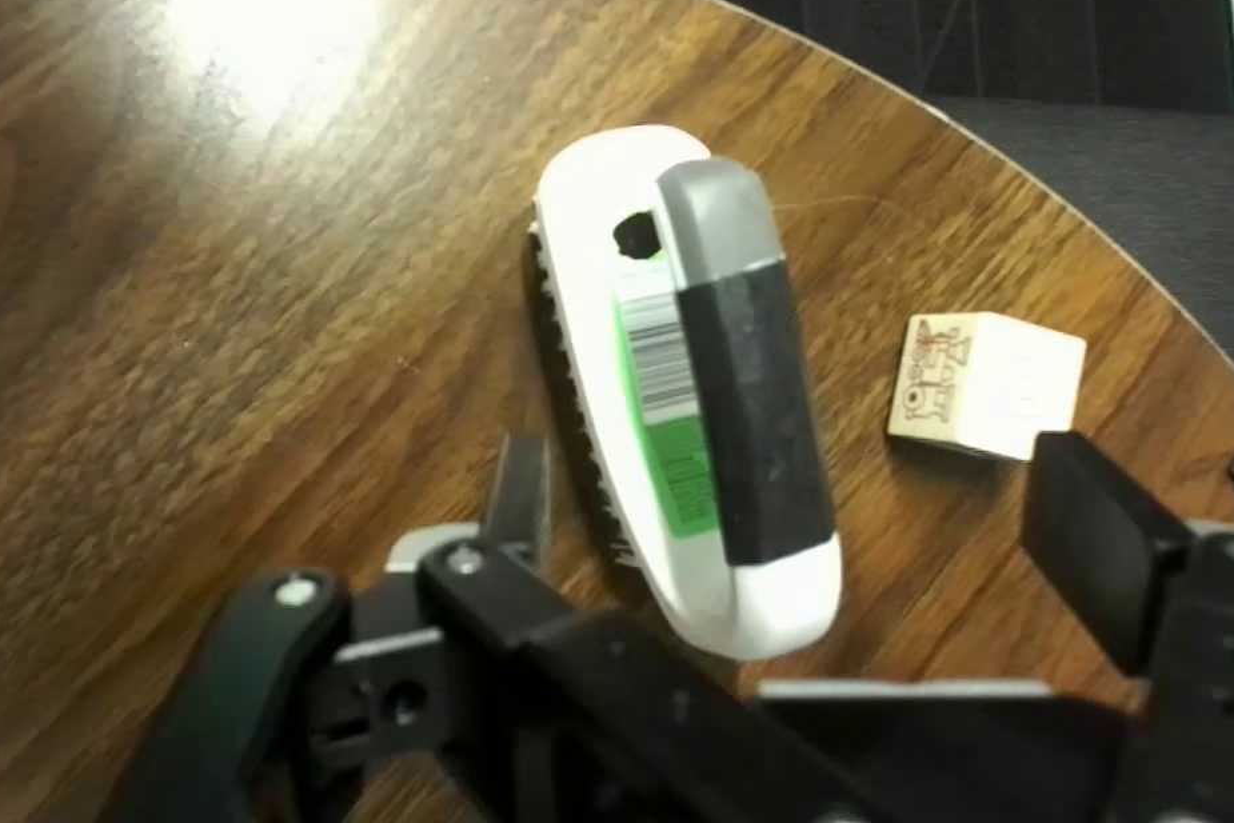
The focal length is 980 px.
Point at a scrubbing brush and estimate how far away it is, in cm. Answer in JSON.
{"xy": [726, 484], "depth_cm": 16.5}
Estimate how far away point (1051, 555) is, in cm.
15.2
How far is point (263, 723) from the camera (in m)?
0.090
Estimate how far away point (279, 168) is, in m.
0.200
